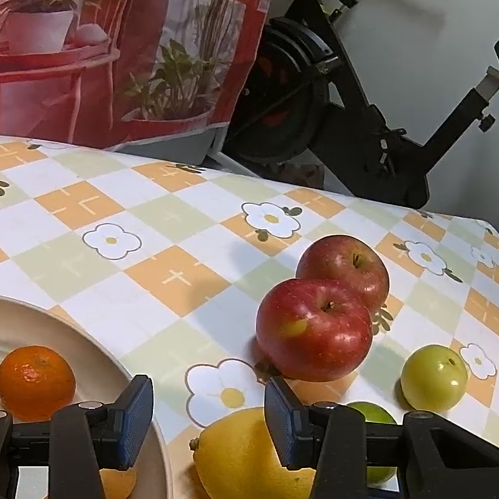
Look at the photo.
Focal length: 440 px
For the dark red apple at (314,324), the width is 66 millimeters.
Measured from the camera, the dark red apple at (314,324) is 226 millimeters away.
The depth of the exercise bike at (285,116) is 1287 millimeters.
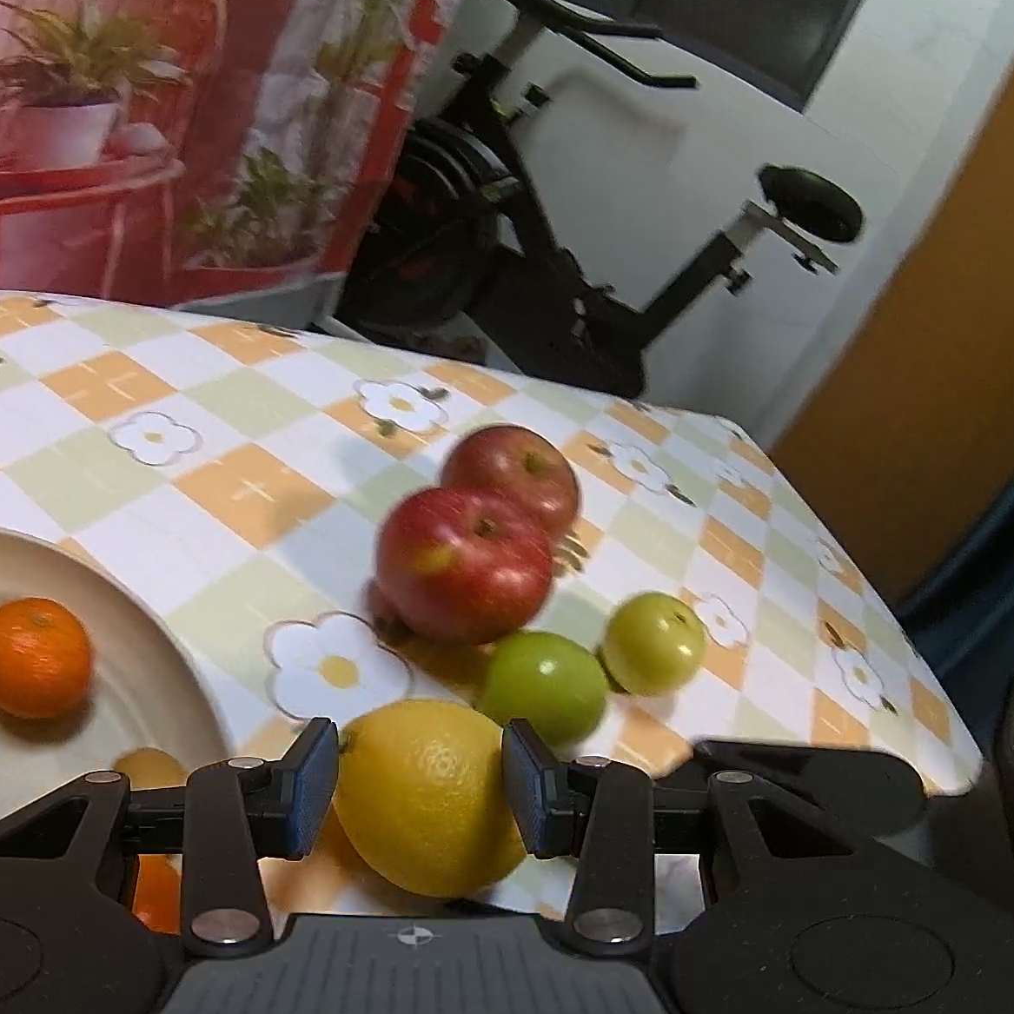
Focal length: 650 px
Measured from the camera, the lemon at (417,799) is 147 millimeters away.
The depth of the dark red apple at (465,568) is 222 millimeters.
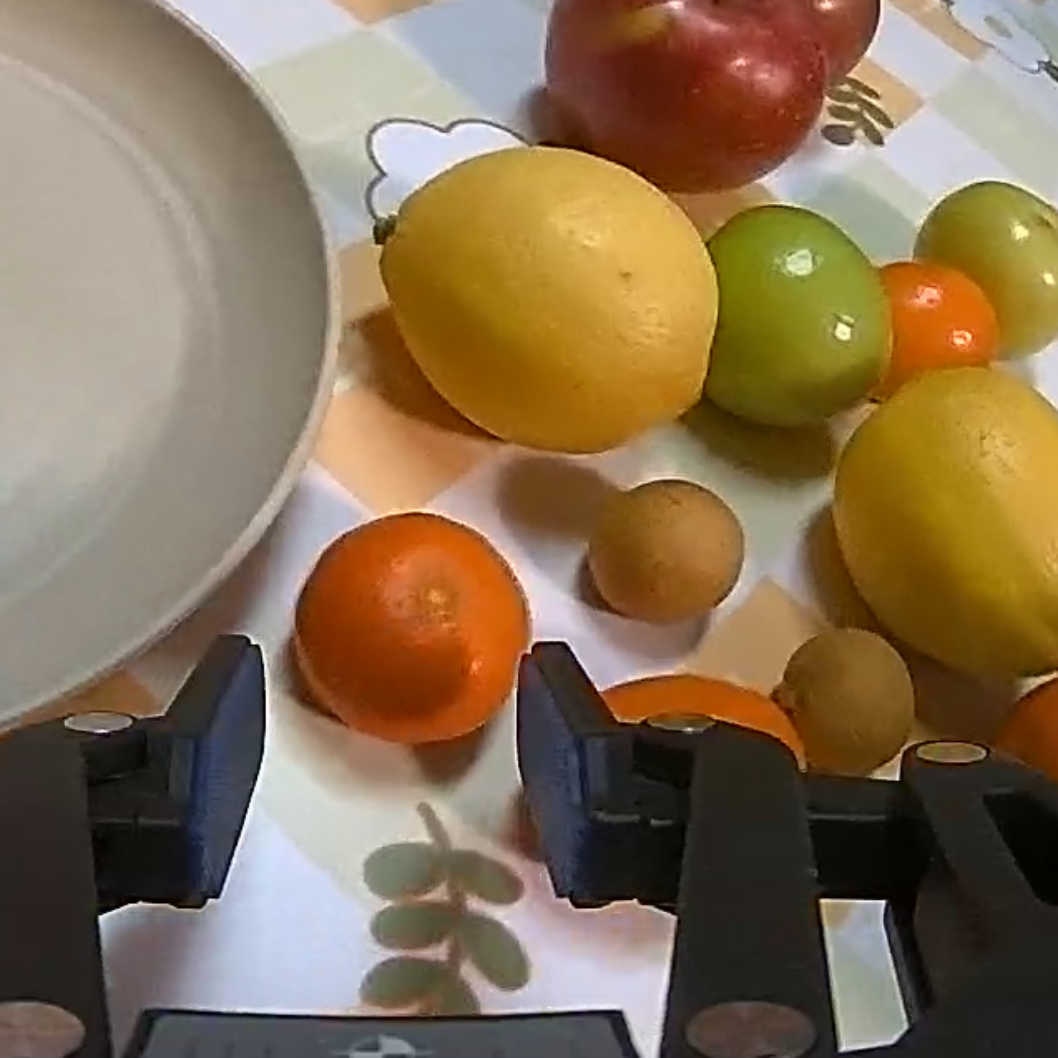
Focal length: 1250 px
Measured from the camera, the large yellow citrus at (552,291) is 206 millimeters away.
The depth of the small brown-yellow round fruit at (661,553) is 211 millimeters.
